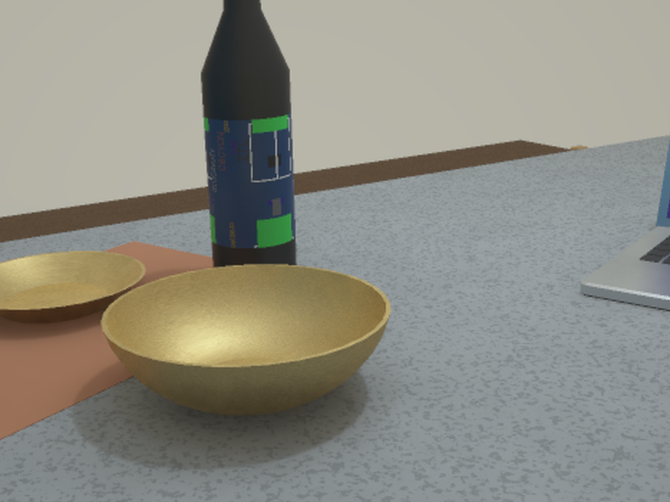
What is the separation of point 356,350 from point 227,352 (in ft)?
0.474

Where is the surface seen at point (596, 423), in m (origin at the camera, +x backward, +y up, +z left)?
(-0.542, -0.103, -0.154)

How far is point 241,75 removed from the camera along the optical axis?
72.4cm

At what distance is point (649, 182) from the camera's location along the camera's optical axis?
114.7 cm

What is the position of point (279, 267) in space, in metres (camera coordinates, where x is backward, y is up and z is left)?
(-0.667, -0.012, 0.042)

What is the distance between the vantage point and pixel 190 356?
62.5cm

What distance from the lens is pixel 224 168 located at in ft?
2.464

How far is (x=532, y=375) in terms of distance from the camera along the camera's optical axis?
609 mm

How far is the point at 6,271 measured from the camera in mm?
790

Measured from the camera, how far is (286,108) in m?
0.754

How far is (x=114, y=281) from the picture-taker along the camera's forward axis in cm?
78.5
